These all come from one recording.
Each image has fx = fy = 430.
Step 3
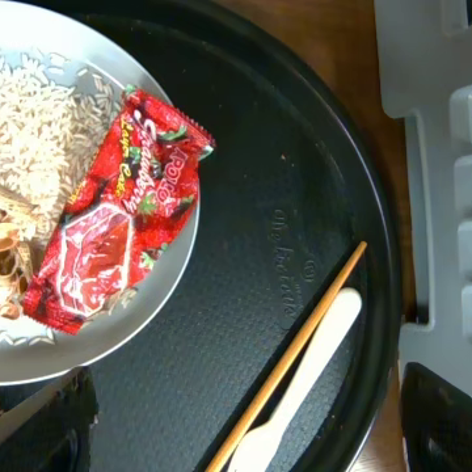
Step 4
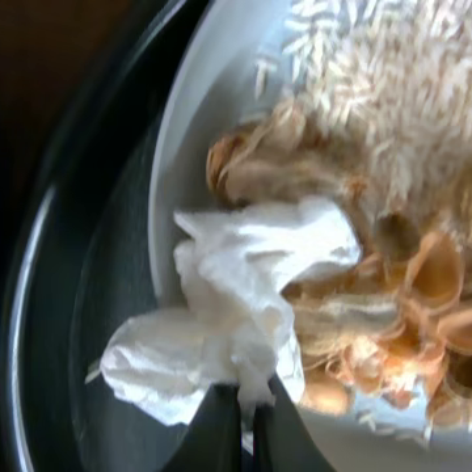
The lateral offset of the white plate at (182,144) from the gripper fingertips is 1.6 cm left.
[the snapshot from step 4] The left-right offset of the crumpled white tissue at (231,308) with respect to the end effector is 0.3 cm left.
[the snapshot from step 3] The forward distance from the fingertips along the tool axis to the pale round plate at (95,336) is 11.2 cm.
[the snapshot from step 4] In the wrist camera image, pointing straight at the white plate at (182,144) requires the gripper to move up.
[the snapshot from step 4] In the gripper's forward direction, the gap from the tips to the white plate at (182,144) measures 3.6 cm.
